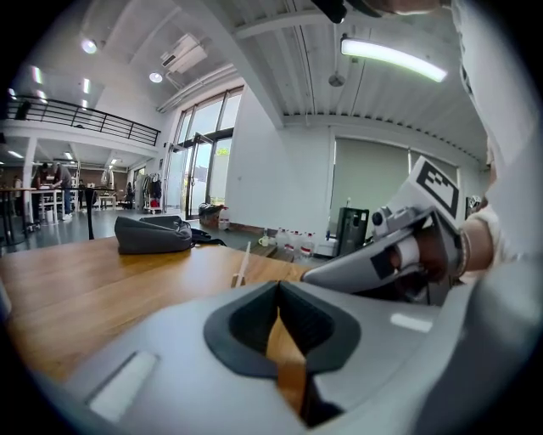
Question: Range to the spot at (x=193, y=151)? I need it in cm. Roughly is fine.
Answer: It's roughly 297 cm from the lens.

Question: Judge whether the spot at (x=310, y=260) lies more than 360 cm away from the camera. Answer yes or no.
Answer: No

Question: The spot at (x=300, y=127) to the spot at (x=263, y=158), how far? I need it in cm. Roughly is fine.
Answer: About 104 cm apart.

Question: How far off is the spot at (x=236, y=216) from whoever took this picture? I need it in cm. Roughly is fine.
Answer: 294 cm.

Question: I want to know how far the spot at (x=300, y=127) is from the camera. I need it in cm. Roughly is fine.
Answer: 237 cm or so.

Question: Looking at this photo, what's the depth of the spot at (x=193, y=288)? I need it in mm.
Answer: Approximately 264 mm.

